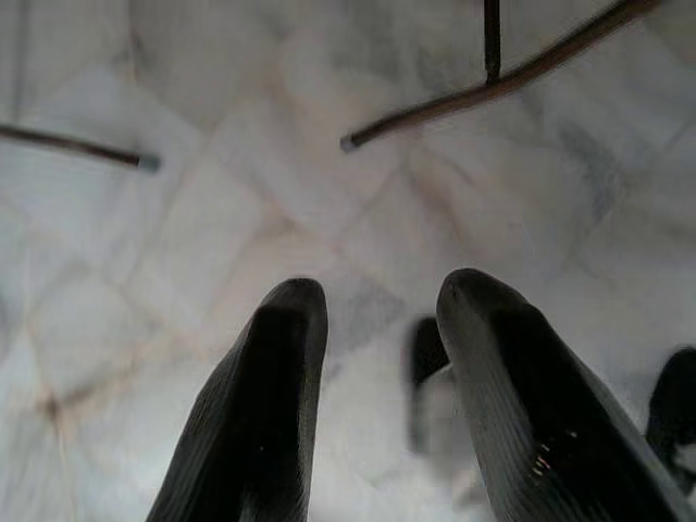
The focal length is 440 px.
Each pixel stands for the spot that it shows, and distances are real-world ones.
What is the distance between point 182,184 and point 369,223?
33.2cm

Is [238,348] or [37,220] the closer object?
[238,348]

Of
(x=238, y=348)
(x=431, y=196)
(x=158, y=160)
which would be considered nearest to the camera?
(x=238, y=348)

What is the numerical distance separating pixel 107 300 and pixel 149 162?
250 mm

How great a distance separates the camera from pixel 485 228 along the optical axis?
2.169ft

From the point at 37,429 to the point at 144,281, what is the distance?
308 millimetres

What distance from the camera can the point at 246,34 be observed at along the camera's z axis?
0.830 m

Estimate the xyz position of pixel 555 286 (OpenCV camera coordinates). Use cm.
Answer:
(29.4, 3.7, 64.3)

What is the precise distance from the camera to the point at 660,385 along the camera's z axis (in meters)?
0.615

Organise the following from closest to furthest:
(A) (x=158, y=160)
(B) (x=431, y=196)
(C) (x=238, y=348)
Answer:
(C) (x=238, y=348)
(B) (x=431, y=196)
(A) (x=158, y=160)

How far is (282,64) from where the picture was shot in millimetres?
793

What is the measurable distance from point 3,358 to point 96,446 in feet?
0.752

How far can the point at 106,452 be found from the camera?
0.719 m

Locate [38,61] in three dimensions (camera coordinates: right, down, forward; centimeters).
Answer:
(-61.1, -38.9, 85.6)

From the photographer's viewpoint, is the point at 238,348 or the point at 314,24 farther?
the point at 314,24

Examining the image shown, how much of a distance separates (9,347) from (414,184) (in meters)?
0.743

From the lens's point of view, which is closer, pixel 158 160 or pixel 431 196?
pixel 431 196

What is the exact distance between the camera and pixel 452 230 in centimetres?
66.6

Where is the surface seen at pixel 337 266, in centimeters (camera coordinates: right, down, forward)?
(-2.3, 0.9, 68.2)

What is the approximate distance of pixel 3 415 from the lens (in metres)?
0.747

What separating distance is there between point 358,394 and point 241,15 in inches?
28.56

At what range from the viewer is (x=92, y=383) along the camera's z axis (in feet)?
2.395

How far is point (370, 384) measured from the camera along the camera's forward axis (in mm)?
663
